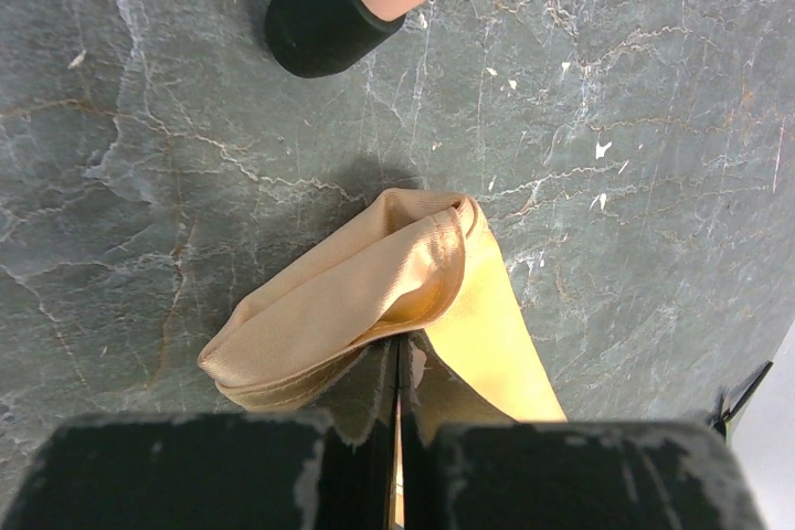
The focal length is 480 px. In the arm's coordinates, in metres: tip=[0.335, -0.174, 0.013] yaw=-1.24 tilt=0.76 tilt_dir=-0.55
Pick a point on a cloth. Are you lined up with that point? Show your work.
Cloth: pixel (404, 273)
Going straight down, the gripper lands at: (383, 316)
Error right in the image ≈ -0.009 m (measured in the arm's xy plane; from this camera angle, the point appears right of the landing spot)
Error up in the image ≈ 0.026 m
Image right, in the arm's axes = (cos(yaw), sin(yaw)) = (cos(-1.24), sin(-1.24)) = (0.325, -0.946)
Image up, in the arm's axes = (-sin(yaw), cos(yaw)) = (0.946, 0.325)
Move = error right × image right + error up × image up = -0.009 × (0.325, -0.946) + 0.026 × (0.946, 0.325) = (0.022, 0.017) m
Goal = tip + move = (0.335, -0.174) + (0.022, 0.017) = (0.357, -0.157) m
Length of the move = √(0.022² + 0.017²) = 0.028 m
Lined up (within 0.02 m)? 0.028 ≥ 0.02, so no
